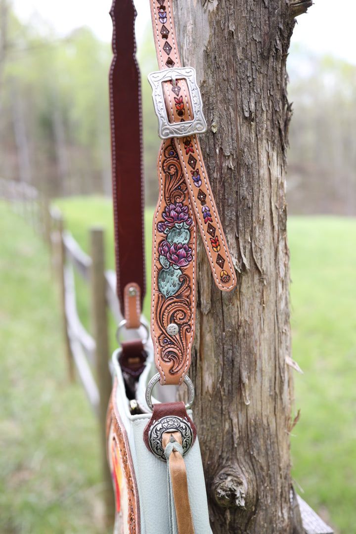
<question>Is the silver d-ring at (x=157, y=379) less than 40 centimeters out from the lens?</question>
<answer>no</answer>
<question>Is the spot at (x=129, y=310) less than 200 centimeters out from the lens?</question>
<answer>yes</answer>
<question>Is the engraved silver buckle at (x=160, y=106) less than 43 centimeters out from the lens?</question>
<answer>no</answer>
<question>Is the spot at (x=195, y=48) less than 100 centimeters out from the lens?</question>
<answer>yes</answer>
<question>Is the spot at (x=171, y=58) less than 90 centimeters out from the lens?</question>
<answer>yes</answer>
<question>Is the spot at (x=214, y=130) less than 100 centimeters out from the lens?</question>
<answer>yes</answer>
